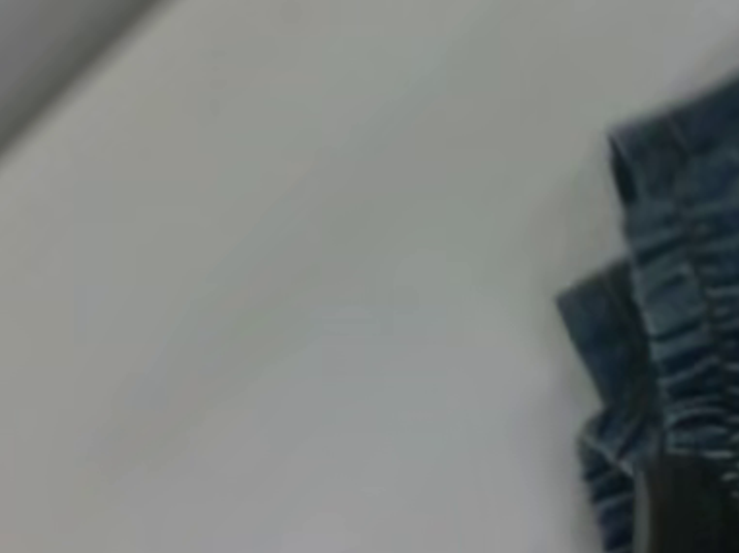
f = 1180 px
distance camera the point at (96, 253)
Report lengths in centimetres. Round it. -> 48 cm
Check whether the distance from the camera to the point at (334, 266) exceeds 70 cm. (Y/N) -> N
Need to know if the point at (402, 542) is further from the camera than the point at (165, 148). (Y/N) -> N
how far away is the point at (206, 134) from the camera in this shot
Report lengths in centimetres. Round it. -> 47 cm
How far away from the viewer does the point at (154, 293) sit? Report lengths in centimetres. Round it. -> 46 cm
